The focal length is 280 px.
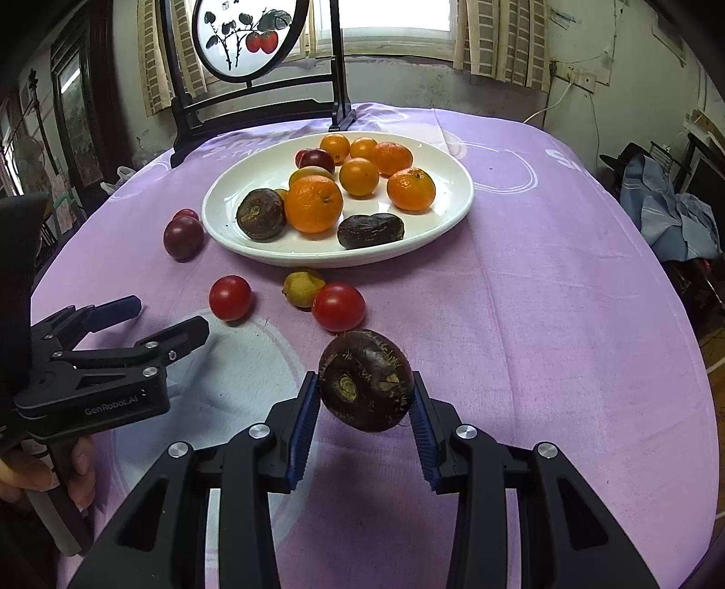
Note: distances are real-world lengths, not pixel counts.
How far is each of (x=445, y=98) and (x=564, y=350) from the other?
105.9 centimetres

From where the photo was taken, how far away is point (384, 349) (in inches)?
4.04

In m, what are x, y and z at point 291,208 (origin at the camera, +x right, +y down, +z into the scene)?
(-0.055, -0.075, 0.196)

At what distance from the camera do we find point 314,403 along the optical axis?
104mm

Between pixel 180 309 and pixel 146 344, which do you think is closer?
pixel 146 344

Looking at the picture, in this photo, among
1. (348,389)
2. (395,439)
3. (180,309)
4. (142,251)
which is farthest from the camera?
(142,251)

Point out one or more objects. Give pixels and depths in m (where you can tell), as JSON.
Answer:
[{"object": "round painted screen", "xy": [254, 55]}, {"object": "dark red tomato", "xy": [182, 238], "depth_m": 0.205}, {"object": "white oval plate", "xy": [453, 200]}, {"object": "yellow-green fruit", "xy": [302, 287], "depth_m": 0.167}]

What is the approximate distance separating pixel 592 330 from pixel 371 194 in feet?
0.75

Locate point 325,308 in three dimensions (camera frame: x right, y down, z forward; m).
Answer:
(-0.021, 0.000, 0.154)

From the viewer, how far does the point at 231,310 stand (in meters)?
0.16

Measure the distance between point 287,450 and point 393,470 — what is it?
0.07 meters

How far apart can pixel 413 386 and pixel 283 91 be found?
1.21m

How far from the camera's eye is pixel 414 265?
0.20 m

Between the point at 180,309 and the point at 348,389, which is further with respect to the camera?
the point at 180,309

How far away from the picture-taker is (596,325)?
15.5 cm

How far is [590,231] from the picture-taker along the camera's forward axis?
22.0 cm

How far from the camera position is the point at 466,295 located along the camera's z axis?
18.2cm

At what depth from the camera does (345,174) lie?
0.24 m
